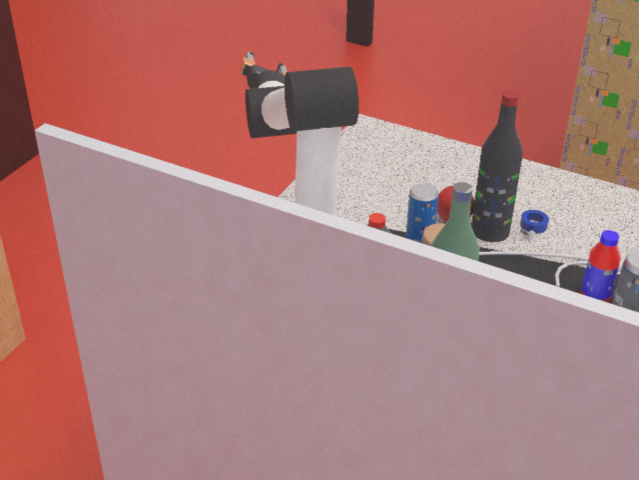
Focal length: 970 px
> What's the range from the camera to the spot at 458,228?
1.50 m.
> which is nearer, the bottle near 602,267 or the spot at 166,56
The bottle near 602,267.
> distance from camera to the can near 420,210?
1.75 m.
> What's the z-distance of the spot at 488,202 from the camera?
1.80 m.
